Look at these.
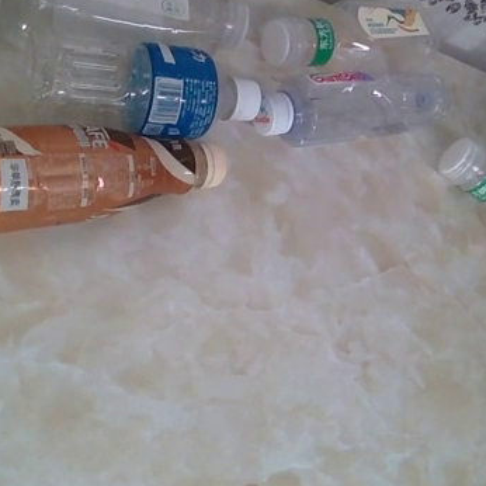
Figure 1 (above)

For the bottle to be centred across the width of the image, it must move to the left.
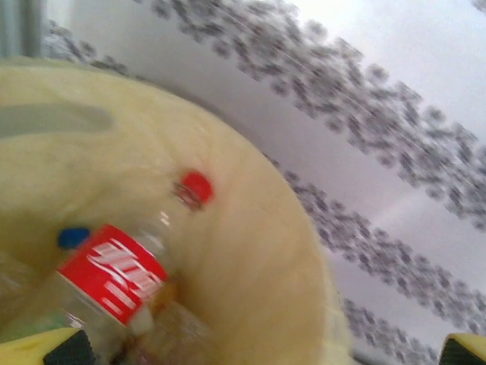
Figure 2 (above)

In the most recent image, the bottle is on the left.
